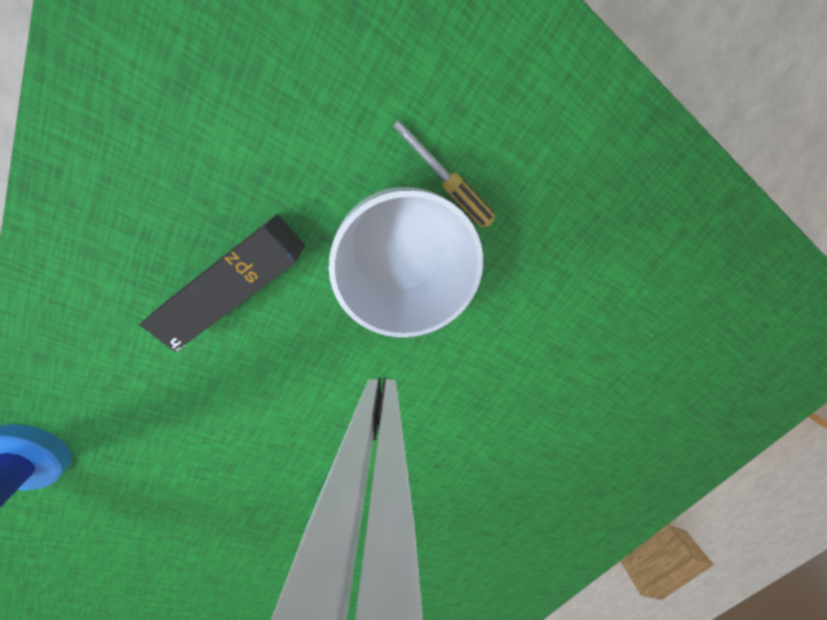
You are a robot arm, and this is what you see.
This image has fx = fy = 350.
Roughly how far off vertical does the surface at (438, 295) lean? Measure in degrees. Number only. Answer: 12
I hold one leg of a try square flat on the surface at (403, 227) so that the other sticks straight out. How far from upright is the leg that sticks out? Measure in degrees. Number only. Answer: 0
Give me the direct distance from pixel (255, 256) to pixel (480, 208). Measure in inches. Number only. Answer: 8.3
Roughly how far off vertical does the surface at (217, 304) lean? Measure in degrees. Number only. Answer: 90
